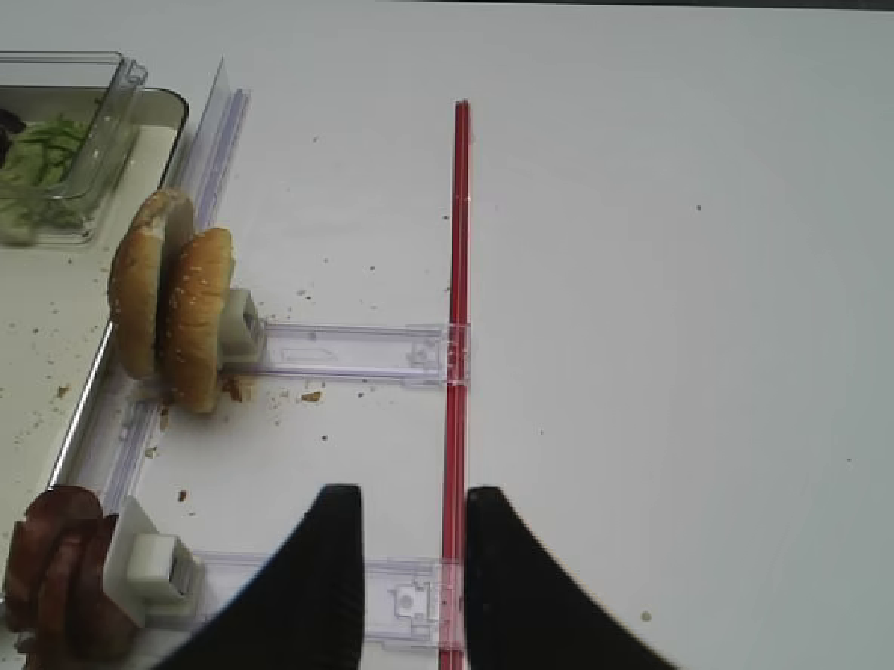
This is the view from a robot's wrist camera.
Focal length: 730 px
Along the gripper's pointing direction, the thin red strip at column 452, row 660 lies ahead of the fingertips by 14.5 centimeters.
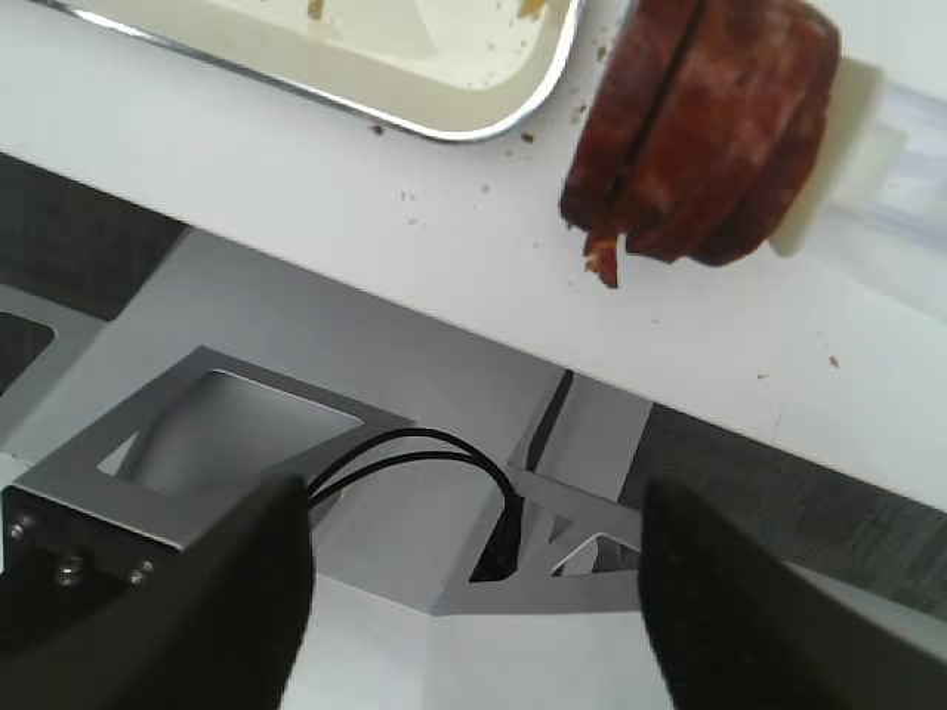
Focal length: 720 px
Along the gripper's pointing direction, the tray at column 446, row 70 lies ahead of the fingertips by 11.8 centimeters.
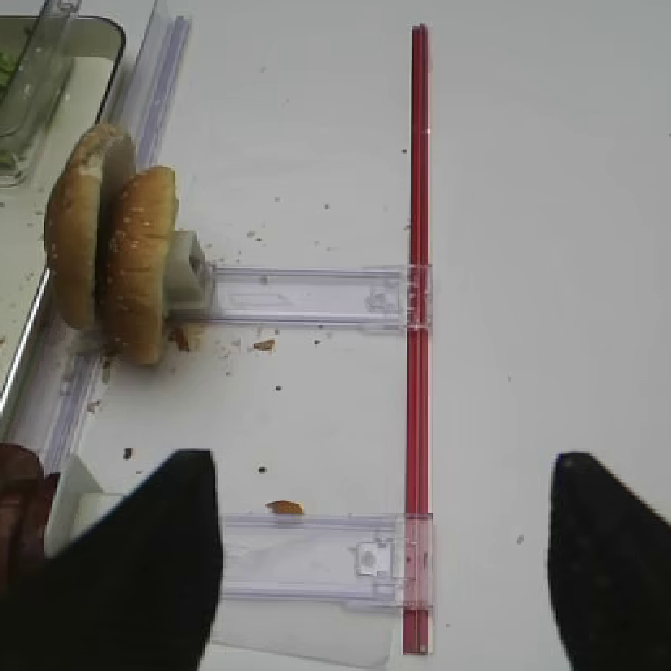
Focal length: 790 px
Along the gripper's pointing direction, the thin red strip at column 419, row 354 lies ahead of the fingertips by 25.7 centimeters.
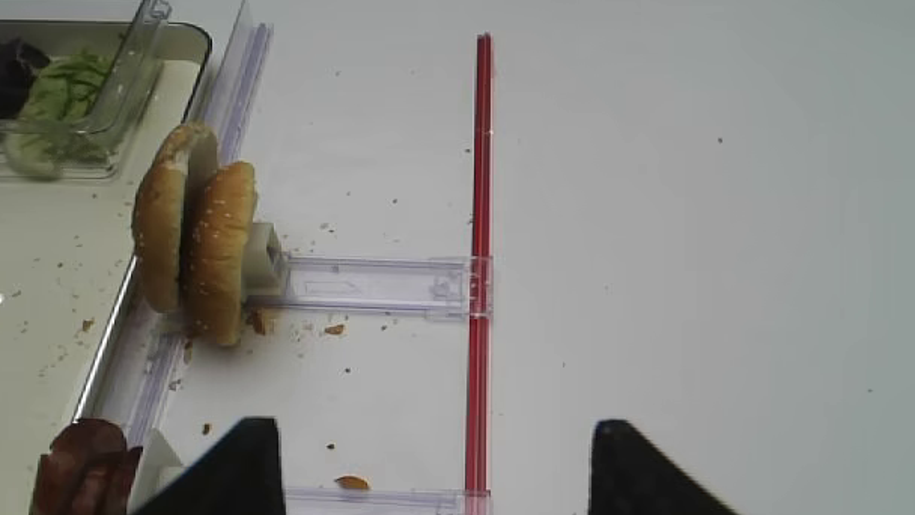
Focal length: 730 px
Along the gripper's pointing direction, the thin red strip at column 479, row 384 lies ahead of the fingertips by 22.9 centimeters.
